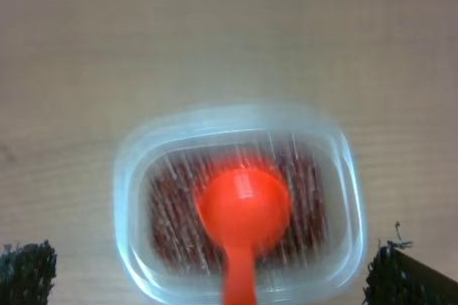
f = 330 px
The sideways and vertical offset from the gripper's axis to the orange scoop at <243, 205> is 2 cm to the right and 6 cm down.
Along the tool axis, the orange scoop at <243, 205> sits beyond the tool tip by 11 cm.
